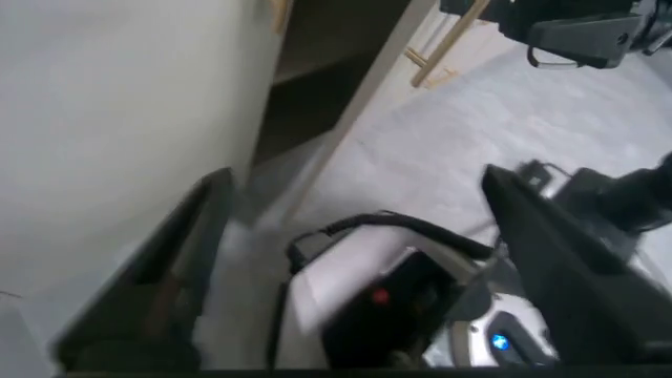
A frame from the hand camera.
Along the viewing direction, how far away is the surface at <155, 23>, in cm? 25.0 centimetres
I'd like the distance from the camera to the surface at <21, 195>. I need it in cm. 31.7 centimetres
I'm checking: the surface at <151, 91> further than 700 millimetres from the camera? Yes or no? No
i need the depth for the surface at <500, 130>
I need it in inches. 49.7 inches
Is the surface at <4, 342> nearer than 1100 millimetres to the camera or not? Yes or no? Yes
